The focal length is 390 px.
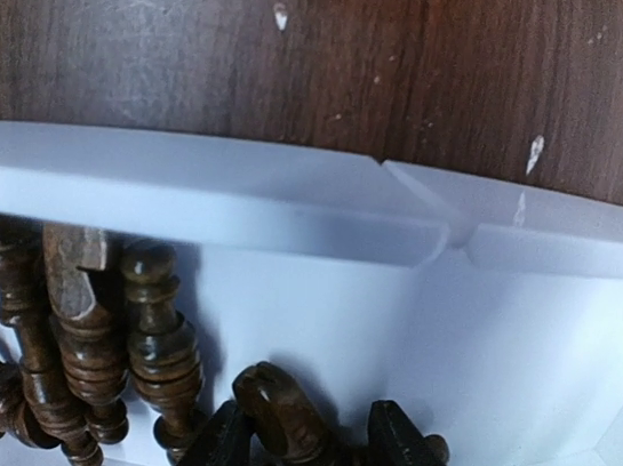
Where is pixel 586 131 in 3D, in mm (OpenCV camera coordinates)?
(70, -25, 79)

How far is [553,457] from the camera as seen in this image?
0.392ft

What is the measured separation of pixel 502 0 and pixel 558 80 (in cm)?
2.3

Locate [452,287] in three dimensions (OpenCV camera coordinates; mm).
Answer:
(33, 13, 86)

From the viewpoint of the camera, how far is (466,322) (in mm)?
89

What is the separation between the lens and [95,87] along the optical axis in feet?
0.22

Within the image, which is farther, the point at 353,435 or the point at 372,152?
the point at 353,435

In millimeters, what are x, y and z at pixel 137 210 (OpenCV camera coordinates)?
(-18, -2, 37)

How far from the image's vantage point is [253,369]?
87mm

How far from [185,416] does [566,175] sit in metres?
0.11

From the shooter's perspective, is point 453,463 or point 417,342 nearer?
point 417,342

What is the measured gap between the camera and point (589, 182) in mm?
83

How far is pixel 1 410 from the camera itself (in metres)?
0.07

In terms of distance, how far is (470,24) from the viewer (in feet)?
0.23

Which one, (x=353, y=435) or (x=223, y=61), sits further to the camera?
(x=353, y=435)

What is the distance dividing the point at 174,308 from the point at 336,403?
0.05 meters

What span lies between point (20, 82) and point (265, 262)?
0.229ft

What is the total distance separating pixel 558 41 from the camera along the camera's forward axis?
0.07 metres

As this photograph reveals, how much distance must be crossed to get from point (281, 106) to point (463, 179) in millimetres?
40

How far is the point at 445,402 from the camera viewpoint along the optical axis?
0.10 metres

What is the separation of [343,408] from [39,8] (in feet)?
0.40
